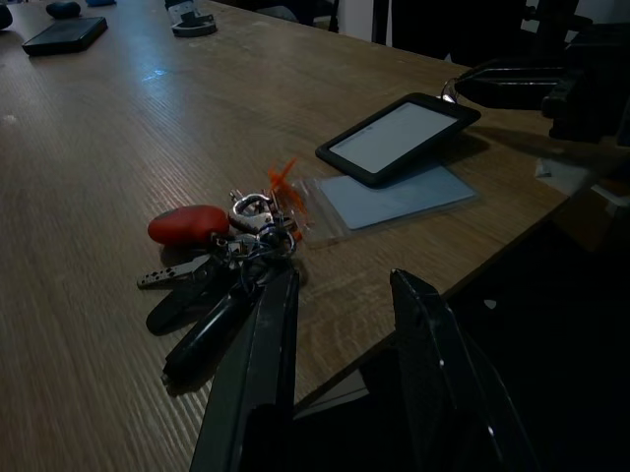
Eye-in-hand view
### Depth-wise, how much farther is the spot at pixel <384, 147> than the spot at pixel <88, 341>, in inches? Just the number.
4.3

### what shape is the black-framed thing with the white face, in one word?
rectangular

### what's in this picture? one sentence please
a dark gripper is reaching over a wooden table with a bunch of keys, a red fob and a black-framed card holder on it, and another dark gripper-like arm on the right.

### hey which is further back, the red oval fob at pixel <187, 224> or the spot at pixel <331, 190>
spot at pixel <331, 190>

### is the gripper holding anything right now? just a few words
no, its jaws are open and empty

